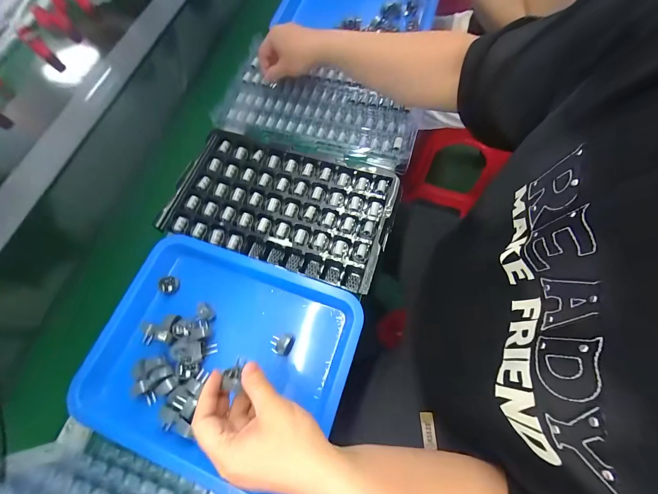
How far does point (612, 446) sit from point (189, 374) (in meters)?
0.42

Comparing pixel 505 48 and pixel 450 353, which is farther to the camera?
pixel 450 353

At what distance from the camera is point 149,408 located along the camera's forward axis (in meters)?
0.37

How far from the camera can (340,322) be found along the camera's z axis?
0.40 m

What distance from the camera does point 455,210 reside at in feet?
3.68

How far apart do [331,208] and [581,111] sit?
30.3 cm

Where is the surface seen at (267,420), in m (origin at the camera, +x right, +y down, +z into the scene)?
(-0.057, 0.158, 0.257)

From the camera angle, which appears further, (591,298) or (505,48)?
(505,48)

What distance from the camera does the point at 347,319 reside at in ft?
1.29

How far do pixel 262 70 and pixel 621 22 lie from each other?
1.605ft

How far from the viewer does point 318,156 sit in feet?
1.53

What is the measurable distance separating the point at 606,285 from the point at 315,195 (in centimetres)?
35.8

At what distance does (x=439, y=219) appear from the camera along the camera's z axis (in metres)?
1.04

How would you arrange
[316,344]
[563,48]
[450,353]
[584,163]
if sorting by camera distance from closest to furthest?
[584,163] < [563,48] < [316,344] < [450,353]

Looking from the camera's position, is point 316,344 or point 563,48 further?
point 316,344

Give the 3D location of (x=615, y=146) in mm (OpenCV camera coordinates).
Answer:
(216, -76, 212)

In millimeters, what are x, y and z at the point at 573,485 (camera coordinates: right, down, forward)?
(173, 168, 199)

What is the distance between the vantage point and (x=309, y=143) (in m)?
0.50

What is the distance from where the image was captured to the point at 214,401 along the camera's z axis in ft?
0.88

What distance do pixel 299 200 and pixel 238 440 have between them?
0.32 m

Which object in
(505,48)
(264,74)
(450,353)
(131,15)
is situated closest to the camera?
(505,48)

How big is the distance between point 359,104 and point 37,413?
1.25 metres

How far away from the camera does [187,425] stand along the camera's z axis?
0.35 metres
